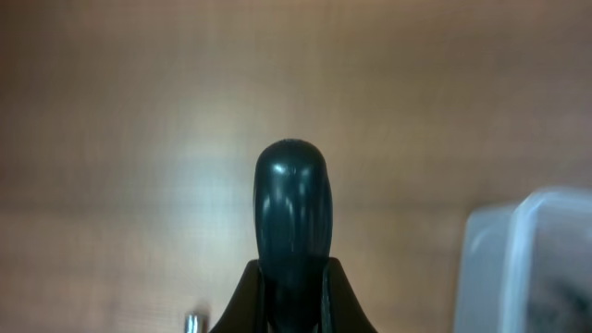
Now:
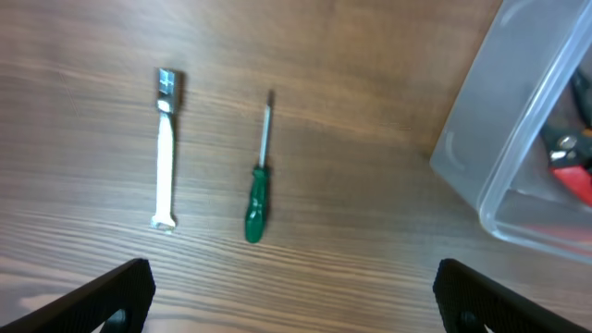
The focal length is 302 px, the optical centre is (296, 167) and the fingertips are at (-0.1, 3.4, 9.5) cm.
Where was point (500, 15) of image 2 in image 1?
[469, 242]
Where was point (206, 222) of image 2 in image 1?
out of view
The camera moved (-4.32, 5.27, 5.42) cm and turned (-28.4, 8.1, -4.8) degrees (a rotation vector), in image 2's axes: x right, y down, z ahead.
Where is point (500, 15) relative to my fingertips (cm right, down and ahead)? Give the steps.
Same point in image 1: (469, 242)
Lens distortion: small
Without the rotation = (469, 242) rotated by (28.4, -8.1, 4.8) degrees = (415, 101)
Disparity in y = 101 - 15 = 86 px
Pixels from centre = 101 - 167 = -66 px
Depth = (focal length * move down - pixels from centre * move ahead) / disparity = (302 * 5.27 - (-66) * 5.42) / 86 = (1591.54 - (-357.72)) / 86 = 1949.26 / 86 = 22.7 cm
Right of the camera: about 15.6 cm
Down from the camera: about -11.7 cm
From the fingertips = (right, down, depth) - fingertips = (15.6, -11.7, 22.7) - (-0.1, 3.4, 9.5) = (15.7, -15.1, 13.2) cm
Between the fingers? no
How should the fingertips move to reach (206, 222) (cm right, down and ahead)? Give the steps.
Same point in image 1: out of view, so can't triangulate
Estimated depth: about 28.2 cm
Right of the camera = (x - centre x) * depth / focal length = (206 - 296) * 28.2 / 302 = -8.4 cm
Down from the camera = (y - centre y) * depth / focal length = (222 - 167) * 28.2 / 302 = 5.1 cm
From the fingertips = (right, down, depth) - fingertips = (-8.4, 5.1, 28.2) - (-0.1, 3.4, 9.5) = (-8.3, 1.7, 18.7) cm
Between the fingers? no
